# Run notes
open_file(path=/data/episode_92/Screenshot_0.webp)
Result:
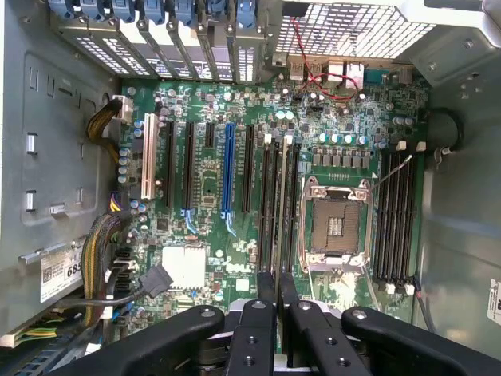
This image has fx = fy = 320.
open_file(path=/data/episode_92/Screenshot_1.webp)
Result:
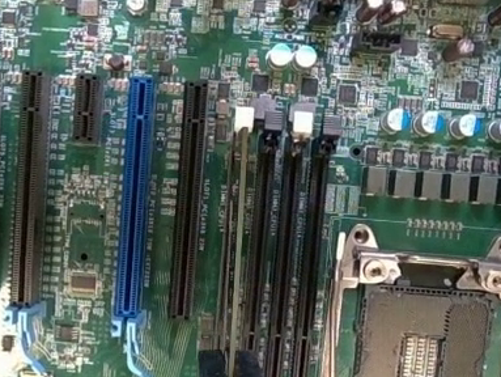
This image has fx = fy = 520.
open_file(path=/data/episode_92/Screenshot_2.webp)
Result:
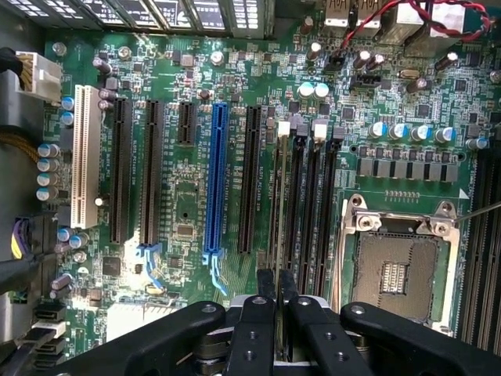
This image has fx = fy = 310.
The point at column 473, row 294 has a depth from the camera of nineteen centimetres.
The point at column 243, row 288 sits twenty centimetres from the camera.
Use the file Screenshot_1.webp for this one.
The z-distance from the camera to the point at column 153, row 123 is nineteen centimetres.
